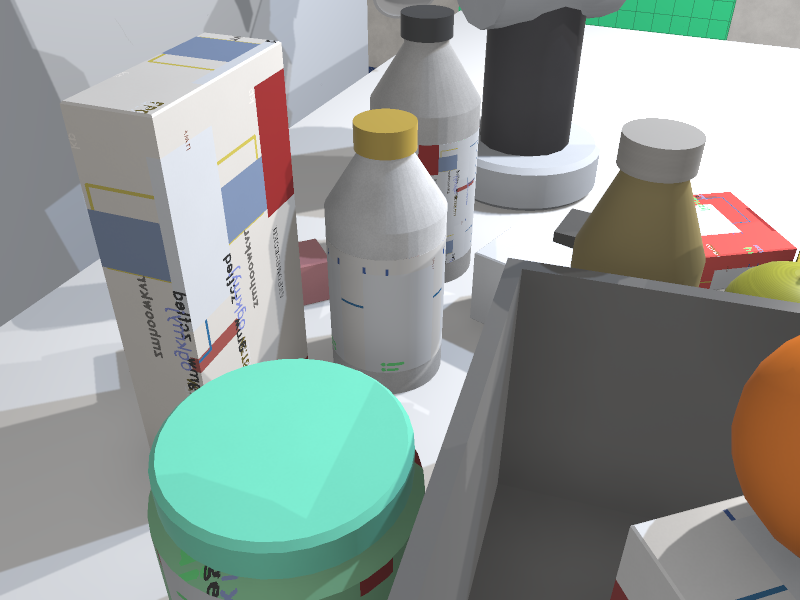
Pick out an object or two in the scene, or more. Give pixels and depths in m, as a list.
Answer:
- box [193, 213]: 0.273 m

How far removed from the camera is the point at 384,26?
2.978 metres

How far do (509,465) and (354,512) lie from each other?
149 mm

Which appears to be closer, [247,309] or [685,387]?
[685,387]

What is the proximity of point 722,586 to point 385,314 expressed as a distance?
7.84 inches

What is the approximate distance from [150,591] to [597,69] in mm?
734

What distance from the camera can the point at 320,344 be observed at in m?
0.437

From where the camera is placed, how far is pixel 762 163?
643 millimetres

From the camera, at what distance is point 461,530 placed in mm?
232

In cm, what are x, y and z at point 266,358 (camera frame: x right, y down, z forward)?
(-6.3, 2.7, 35.5)

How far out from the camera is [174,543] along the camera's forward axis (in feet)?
0.705

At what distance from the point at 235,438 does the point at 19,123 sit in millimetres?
493

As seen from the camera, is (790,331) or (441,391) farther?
(441,391)

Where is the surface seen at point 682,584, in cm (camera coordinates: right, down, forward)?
(8.1, 8.2, 21.7)

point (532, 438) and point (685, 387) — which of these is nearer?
point (685, 387)

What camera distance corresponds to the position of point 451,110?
0.425 metres

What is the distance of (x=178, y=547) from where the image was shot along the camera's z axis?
214mm

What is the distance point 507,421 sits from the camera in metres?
0.325
